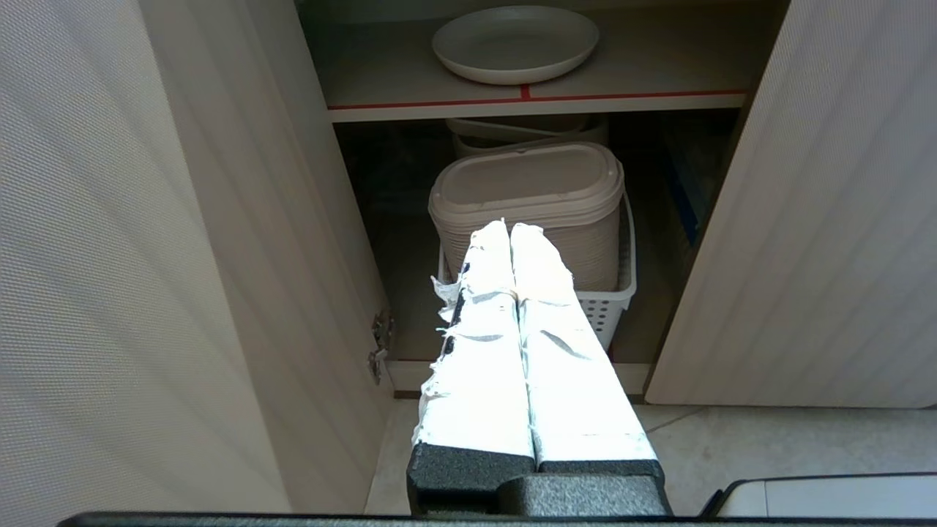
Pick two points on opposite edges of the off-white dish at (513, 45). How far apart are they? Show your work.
Real span ≈ 19.5 cm
Endpoints: (432, 48), (596, 43)
Span in pixels = √((596 − 432)² + (48 − 43)²) = 164 px
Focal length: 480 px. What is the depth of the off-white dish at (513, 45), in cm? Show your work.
Depth = focal length × real span ÷ span in pixels = 480 × 19.5 ÷ 164 = 57.1 cm
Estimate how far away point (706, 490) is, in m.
0.68
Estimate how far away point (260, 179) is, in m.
0.40
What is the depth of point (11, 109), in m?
0.21
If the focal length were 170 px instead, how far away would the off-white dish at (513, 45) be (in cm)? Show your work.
Depth = focal length × real span ÷ span in pixels = 170 × 19.5 ÷ 164 = 20.2 cm
